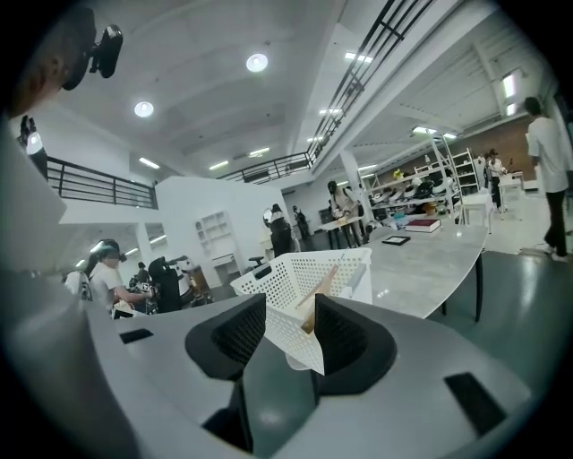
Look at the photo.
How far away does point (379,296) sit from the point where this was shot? approx. 0.38 metres
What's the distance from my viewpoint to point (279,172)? approx. 5.27 metres
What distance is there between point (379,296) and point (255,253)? approx. 3.27 metres
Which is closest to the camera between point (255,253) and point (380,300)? point (380,300)
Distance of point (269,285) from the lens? approx. 0.48 metres
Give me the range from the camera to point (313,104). approx. 3.39 metres
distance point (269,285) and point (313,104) approx. 5.16 metres
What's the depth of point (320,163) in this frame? approx. 4.45 metres
